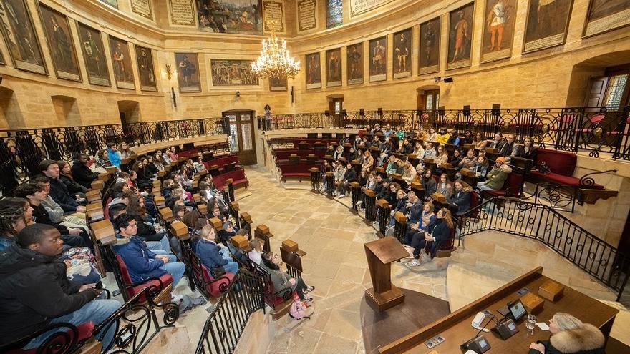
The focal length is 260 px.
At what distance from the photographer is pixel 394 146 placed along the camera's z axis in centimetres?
1009

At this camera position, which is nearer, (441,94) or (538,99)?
(538,99)

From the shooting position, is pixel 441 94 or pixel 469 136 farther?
pixel 441 94

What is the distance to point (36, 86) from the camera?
26.5 ft

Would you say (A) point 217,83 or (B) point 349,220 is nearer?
(B) point 349,220

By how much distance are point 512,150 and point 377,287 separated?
17.4 feet

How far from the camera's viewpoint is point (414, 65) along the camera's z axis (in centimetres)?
1310

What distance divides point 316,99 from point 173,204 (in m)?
13.5

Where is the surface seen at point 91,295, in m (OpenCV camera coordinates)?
(-1.75, 0.93, 2.02)

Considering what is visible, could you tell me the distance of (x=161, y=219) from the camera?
198 inches

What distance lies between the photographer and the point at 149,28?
45.3 feet

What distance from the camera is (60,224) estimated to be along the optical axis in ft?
11.3

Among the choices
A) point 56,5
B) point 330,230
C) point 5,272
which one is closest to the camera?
point 5,272

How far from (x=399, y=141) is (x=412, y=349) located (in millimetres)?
8673

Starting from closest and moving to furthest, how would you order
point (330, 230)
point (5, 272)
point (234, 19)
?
1. point (5, 272)
2. point (330, 230)
3. point (234, 19)

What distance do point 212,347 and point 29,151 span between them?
5.77 m

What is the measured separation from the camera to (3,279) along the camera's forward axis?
65.1 inches

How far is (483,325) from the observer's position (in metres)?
2.95

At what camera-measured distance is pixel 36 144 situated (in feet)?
18.3

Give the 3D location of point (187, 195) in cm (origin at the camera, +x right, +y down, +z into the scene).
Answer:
(-363, 53, 733)

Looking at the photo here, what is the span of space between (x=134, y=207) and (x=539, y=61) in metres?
11.9

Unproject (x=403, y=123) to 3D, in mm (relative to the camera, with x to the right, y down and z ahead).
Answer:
(4448, -2701, 12984)

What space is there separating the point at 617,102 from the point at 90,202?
13.1 meters
